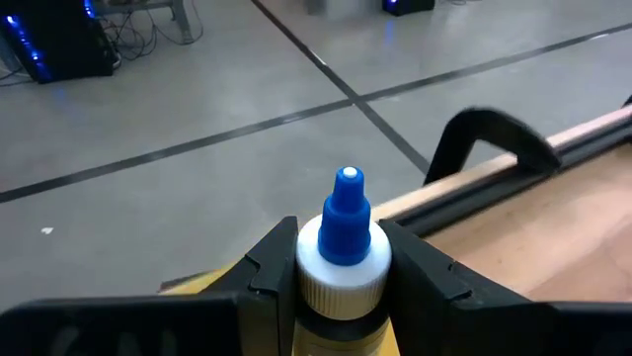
Prompt: If a scanner swept across the photo starting from its left edge, which would it reach first, the white collar or the black clamp?
Response: the white collar

Prompt: To wedge a folded napkin into the gap between the food coloring bottle @ (344, 259) and the black clamp, which side of the food coloring bottle @ (344, 259) should it go against, from the camera's view: right or left?
Response: right

